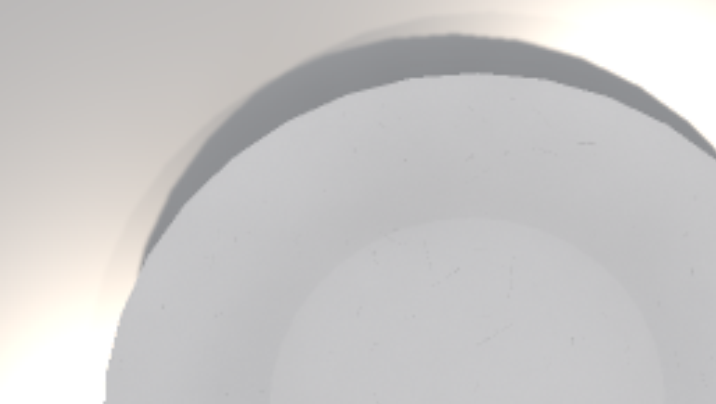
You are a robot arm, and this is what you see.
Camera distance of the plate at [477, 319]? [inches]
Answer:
I'd say 14.2in.
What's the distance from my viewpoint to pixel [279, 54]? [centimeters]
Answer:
35.1cm from the camera.
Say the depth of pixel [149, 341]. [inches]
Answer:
It's about 13.8in away.
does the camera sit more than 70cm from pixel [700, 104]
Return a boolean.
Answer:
False
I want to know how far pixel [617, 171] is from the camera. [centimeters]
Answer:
Approximately 34.2cm.
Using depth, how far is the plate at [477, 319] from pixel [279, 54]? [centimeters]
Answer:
My estimate is 7.1cm.
